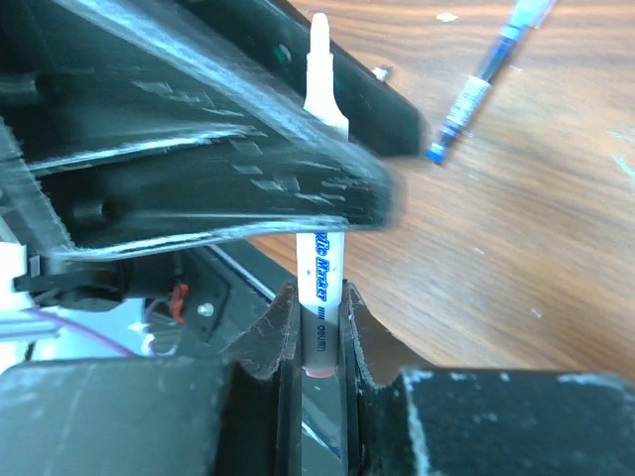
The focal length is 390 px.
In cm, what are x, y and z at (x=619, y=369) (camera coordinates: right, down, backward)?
(15.2, 6.5, -20.0)

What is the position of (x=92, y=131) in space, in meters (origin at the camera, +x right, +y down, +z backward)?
(-0.049, -0.024, -0.082)

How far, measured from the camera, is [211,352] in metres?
0.395

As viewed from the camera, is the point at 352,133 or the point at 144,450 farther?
the point at 352,133

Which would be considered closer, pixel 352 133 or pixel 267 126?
pixel 267 126

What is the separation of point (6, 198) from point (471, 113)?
0.825 feet

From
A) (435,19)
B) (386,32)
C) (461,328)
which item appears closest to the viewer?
(461,328)

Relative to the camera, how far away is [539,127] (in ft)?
0.759

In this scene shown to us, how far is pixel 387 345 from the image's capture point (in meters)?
0.087

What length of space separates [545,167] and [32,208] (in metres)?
0.244

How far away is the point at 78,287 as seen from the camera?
1.080 feet

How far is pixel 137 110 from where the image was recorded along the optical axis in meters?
0.076

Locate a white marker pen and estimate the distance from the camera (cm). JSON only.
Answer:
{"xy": [320, 274], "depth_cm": 11.1}

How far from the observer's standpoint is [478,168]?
252mm

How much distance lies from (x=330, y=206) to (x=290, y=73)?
57mm

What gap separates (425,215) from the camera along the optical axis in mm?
273

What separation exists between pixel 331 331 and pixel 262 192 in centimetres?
5.7

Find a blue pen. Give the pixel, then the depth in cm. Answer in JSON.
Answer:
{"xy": [477, 85], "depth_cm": 24.8}

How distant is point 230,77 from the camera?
0.069m
